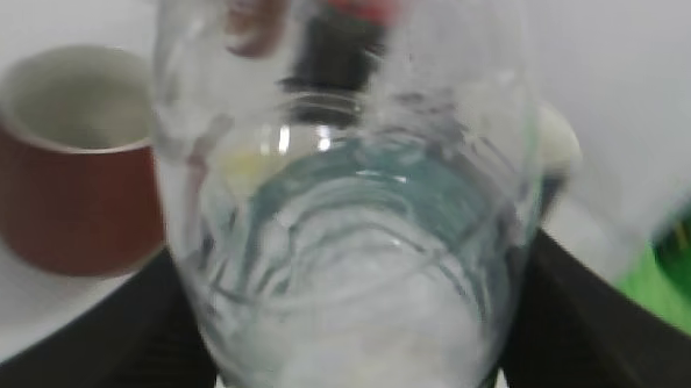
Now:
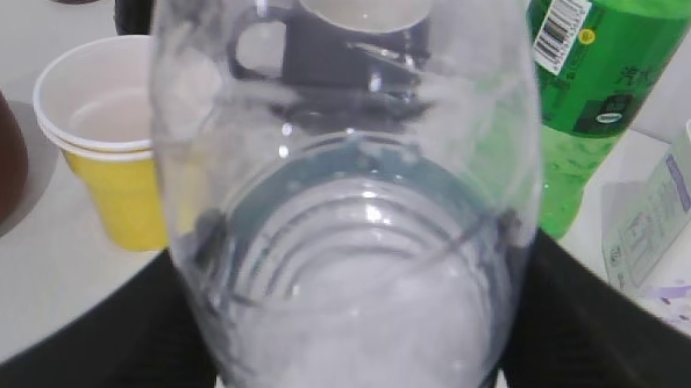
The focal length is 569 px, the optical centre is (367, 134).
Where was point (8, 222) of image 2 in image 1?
hidden
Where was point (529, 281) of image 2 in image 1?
on the gripper
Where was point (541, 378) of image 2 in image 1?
on the gripper
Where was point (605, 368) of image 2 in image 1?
on the gripper
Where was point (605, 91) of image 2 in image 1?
out of view
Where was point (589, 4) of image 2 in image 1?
out of view
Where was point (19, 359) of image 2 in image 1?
on the gripper
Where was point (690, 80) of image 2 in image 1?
out of view
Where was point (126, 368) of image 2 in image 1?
on the gripper
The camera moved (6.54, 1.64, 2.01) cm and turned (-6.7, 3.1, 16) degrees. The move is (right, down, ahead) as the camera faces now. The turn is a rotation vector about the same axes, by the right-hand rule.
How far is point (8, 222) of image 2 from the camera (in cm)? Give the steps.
Match in image 1: hidden, so can't triangulate
Estimated depth ≈ 27.5 cm
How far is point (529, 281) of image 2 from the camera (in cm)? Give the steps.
Match in image 1: it moves with the camera, so can't triangulate
Estimated depth ≈ 9.4 cm
